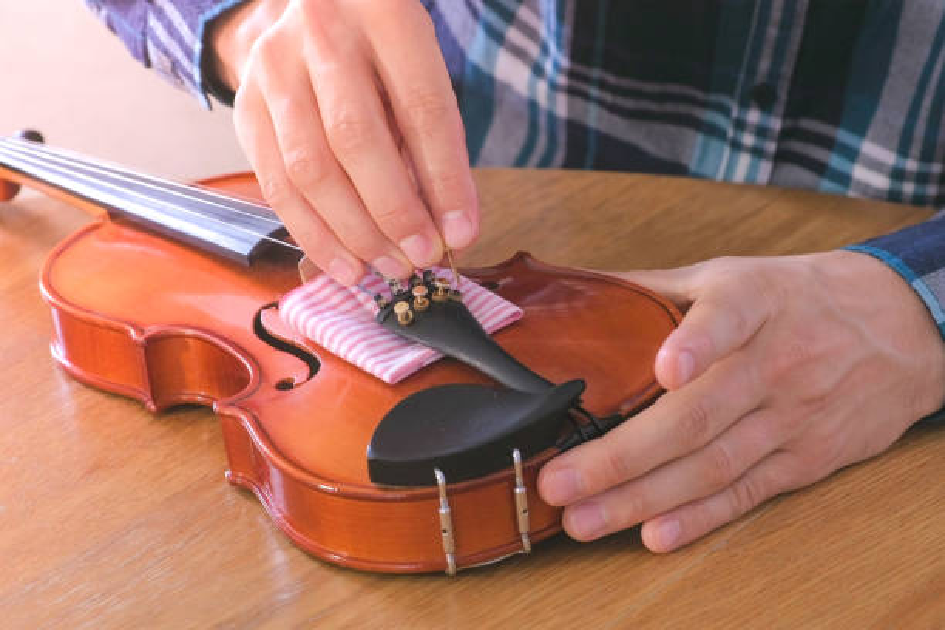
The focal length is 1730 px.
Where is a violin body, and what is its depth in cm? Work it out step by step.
Location: (334, 409)
Endpoints: (56, 331), (644, 405)
Size in the image = sqrt((644 - 56)^2 + (405 - 331)^2) = 593 px
Physical size: about 27.5 cm
Distance from the camera = focal length * physical size / size in the image = 1730 * 27.5 / 593 = 80.2 cm
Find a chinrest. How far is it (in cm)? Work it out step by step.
Location: (465, 431)
Endpoints: (368, 456), (576, 403)
Size in the image = sqrt((576 - 368)^2 + (456 - 403)^2) = 215 px
Physical size: about 8.7 cm
Distance from the camera = focal length * physical size / size in the image = 1730 * 8.7 / 215 = 70.0 cm
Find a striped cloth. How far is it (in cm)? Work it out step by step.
Location: (369, 337)
Endpoints: (283, 318), (518, 318)
Size in the image = 518 - 283 = 235 px
Physical size: about 11.1 cm
Distance from the camera = focal length * physical size / size in the image = 1730 * 11.1 / 235 = 81.7 cm
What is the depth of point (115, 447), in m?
0.817
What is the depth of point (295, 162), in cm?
77.7
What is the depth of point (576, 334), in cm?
80.3
